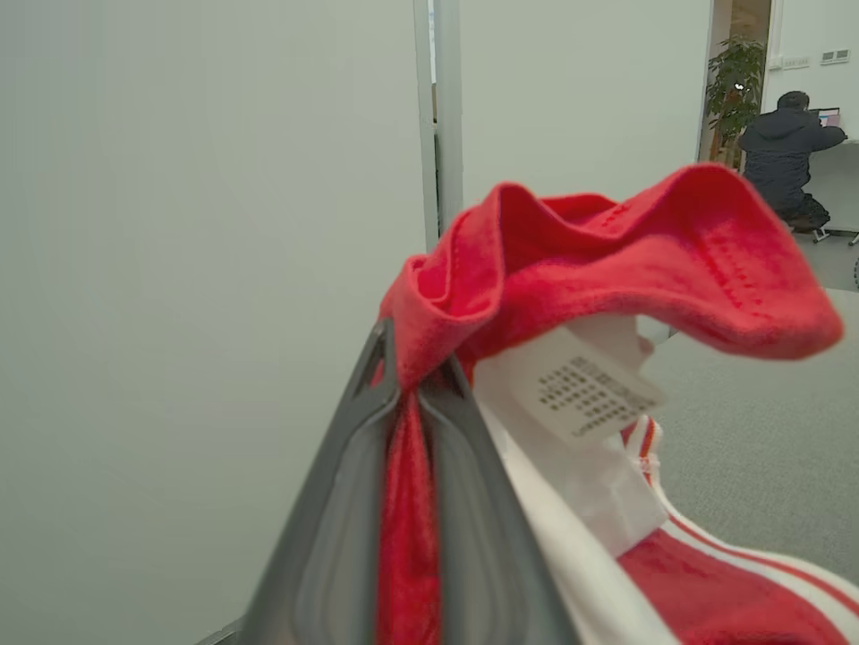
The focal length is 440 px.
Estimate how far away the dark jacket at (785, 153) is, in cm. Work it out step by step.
Actual size: about 45.2 cm
Edges: (747, 127), (808, 169)
Apparent size = sqrt((808 - 747)^2 + (169 - 127)^2) = 74 px
Depth = focal length * actual size / apparent size = 440 * 45.2 / 74 = 268.8 cm
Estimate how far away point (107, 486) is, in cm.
52.6
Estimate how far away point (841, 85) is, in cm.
253.3
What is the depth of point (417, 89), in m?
0.65
